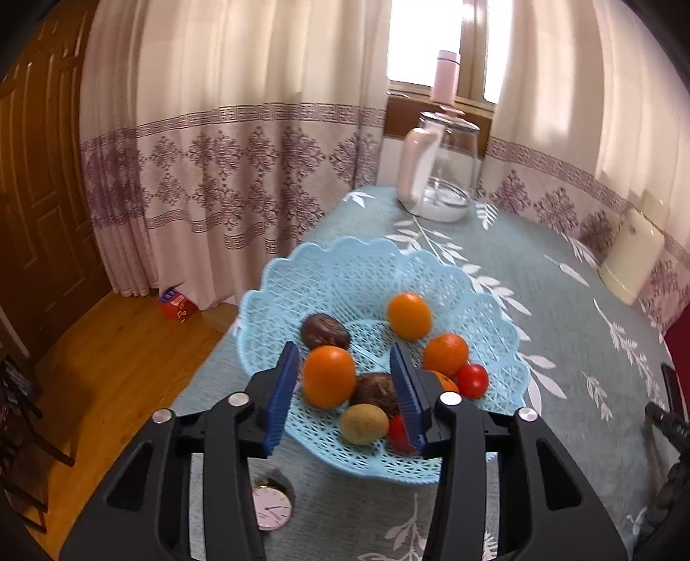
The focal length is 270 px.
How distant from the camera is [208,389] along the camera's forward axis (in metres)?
0.175

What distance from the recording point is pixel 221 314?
3.608 feet

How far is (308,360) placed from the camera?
0.159 meters

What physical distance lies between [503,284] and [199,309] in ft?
3.980

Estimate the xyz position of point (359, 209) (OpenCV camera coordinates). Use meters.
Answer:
(0.029, -0.122, 0.429)

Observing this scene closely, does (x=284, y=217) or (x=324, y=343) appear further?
(x=284, y=217)

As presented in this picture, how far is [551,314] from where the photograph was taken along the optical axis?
276 millimetres

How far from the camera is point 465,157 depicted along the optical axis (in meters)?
0.410

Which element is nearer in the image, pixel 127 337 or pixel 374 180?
pixel 374 180

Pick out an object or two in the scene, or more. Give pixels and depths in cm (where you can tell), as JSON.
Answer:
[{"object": "wristwatch", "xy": [272, 508]}, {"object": "glass kettle", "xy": [439, 172]}, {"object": "kiwi", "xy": [363, 423], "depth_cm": 13.5}, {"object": "light-blue lattice basket", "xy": [345, 255], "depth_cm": 25.1}]

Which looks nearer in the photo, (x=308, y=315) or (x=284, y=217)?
(x=308, y=315)

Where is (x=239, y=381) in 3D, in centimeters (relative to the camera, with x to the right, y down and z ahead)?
(-7.9, 7.5, 18.3)

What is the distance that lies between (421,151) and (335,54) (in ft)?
1.237

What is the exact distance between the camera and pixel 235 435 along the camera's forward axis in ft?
0.197

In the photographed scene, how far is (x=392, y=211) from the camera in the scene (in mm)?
452

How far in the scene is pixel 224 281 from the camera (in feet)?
3.470

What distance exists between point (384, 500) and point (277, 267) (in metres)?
0.187

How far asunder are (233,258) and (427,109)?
2.397 ft
